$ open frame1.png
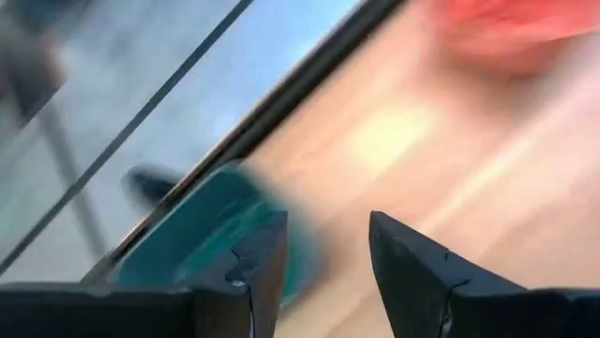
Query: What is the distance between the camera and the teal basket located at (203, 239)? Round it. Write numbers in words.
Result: Twenty-five centimetres
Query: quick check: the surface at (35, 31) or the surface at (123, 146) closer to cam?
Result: The surface at (123, 146)
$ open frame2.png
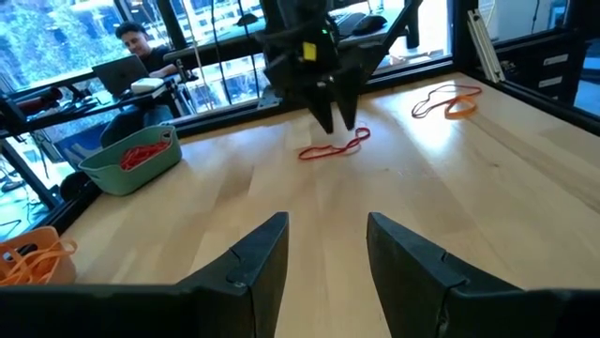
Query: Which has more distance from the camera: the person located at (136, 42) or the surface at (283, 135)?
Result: The person located at (136, 42)
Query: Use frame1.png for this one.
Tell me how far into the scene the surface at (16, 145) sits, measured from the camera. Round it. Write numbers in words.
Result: One hundred ninety centimetres
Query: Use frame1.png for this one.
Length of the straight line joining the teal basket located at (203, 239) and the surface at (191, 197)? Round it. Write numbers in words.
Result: Five centimetres
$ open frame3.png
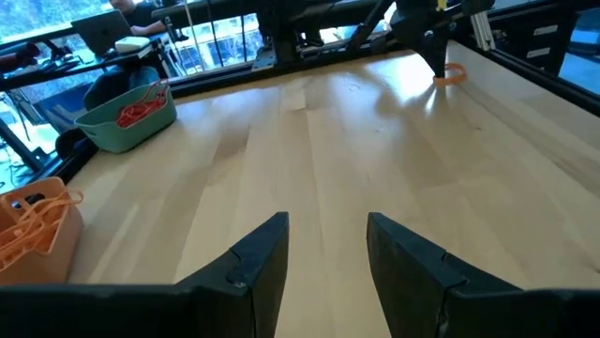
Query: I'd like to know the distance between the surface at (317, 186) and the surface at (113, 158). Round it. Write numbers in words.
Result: Thirty-six centimetres
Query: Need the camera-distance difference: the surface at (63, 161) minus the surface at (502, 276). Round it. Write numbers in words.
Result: Twenty-six centimetres
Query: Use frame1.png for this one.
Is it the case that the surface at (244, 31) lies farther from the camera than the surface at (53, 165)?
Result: No
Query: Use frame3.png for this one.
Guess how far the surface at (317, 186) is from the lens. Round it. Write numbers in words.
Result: Thirty-three centimetres
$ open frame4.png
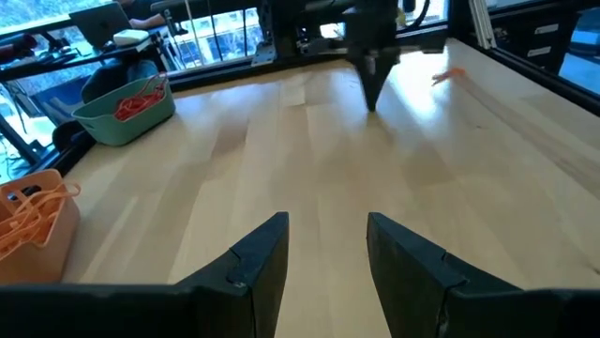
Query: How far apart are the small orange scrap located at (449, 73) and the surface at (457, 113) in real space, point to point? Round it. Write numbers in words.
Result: Thirteen centimetres
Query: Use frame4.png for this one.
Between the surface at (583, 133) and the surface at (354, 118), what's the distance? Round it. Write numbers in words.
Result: Twenty-five centimetres
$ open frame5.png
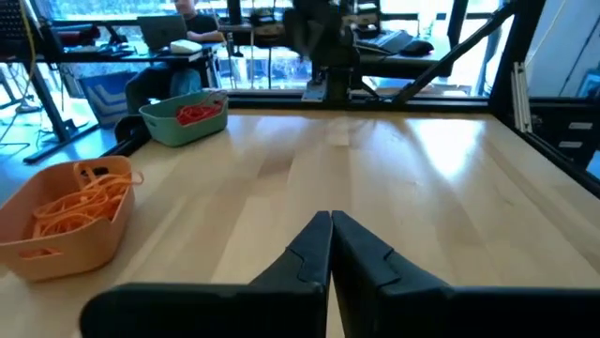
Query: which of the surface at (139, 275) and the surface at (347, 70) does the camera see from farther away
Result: The surface at (347, 70)
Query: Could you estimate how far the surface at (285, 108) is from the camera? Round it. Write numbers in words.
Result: Seventy centimetres
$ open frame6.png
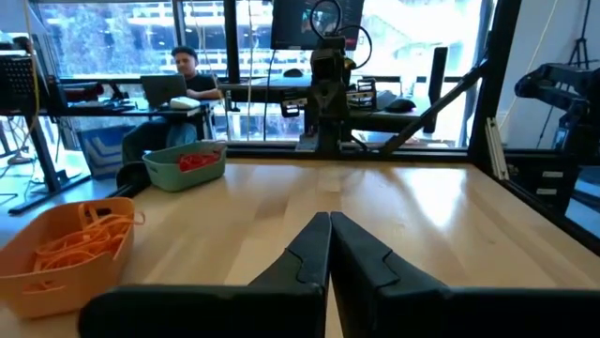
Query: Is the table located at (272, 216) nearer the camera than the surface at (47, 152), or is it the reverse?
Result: The table located at (272, 216)
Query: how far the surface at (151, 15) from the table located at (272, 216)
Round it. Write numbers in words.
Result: Three hundred sixteen centimetres
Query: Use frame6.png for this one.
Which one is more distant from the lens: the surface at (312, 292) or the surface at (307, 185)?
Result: The surface at (307, 185)
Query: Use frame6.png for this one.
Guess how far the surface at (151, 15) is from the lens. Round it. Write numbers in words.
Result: Two hundred eighty-five centimetres
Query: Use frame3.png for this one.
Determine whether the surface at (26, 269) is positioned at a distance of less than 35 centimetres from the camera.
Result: Yes
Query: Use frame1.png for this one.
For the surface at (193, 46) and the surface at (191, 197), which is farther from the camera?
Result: The surface at (193, 46)
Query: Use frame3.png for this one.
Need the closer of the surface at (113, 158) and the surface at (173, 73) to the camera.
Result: The surface at (113, 158)
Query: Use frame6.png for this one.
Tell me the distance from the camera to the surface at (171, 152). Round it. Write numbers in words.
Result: Sixty-three centimetres
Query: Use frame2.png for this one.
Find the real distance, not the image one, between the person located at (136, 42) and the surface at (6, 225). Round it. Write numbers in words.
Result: One hundred eighty-three centimetres
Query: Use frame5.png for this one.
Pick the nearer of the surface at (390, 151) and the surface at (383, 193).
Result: The surface at (383, 193)
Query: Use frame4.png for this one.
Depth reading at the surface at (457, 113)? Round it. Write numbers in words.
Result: Thirty-nine centimetres
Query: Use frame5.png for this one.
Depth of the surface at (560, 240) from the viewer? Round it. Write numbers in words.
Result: Thirty-three centimetres
